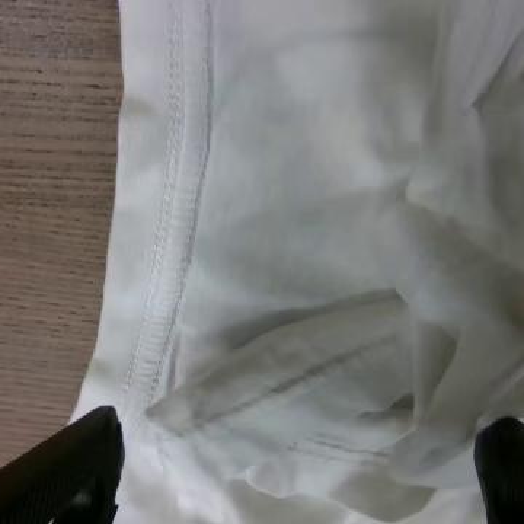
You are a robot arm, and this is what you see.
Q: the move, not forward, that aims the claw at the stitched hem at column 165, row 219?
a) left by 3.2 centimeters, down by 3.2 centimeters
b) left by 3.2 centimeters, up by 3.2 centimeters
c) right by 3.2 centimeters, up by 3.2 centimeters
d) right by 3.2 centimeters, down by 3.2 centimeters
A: b
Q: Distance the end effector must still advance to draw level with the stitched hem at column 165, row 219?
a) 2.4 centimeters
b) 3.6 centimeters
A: b
